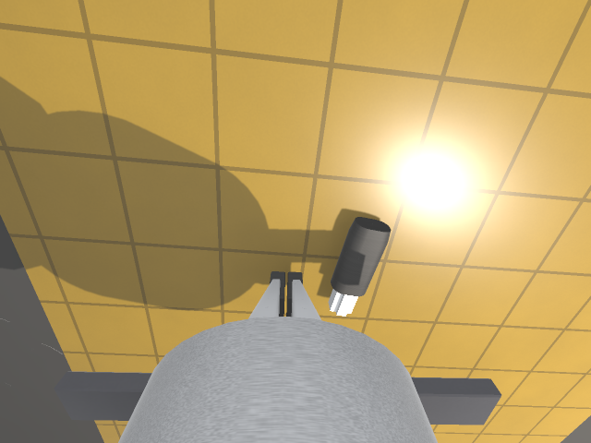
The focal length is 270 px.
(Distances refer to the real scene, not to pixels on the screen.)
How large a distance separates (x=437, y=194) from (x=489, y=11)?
0.07 metres

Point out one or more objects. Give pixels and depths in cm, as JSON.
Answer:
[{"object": "plug", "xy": [357, 263], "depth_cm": 12.4}]

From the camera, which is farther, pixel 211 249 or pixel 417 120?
pixel 211 249

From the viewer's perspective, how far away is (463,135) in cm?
11.1

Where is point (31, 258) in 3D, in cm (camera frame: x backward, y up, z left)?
(-13.4, -1.9, 13.1)

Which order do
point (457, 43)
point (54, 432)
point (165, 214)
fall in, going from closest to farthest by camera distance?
point (457, 43), point (165, 214), point (54, 432)

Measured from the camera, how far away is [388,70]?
9.9 centimetres

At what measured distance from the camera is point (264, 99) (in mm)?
103

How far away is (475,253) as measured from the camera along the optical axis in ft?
0.46

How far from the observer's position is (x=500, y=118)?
0.11m

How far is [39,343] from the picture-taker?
165mm

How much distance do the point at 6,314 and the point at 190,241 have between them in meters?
0.12

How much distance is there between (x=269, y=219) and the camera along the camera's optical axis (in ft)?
0.42

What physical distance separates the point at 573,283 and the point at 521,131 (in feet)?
0.34

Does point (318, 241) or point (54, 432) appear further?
point (54, 432)

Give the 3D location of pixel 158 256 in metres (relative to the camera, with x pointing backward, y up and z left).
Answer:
(-0.135, -0.017, 0.069)

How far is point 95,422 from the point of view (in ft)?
0.67

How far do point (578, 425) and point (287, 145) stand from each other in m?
0.33
